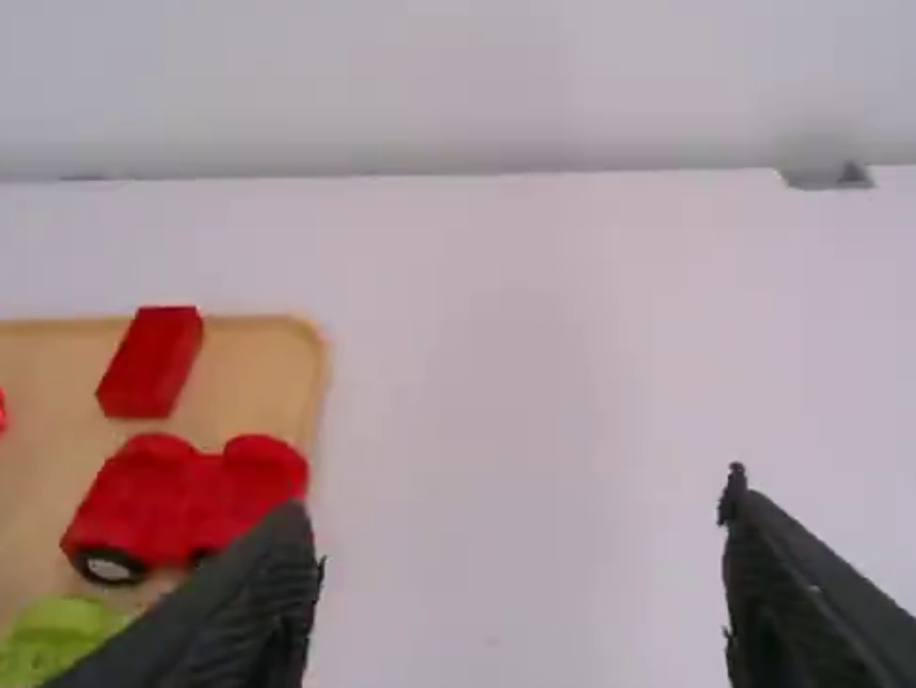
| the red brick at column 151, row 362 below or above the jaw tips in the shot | above |
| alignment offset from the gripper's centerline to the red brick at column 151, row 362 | 19.0 cm left, 14.0 cm down |
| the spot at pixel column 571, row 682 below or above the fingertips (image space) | below |
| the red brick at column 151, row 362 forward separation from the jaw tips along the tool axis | 25.1 cm |
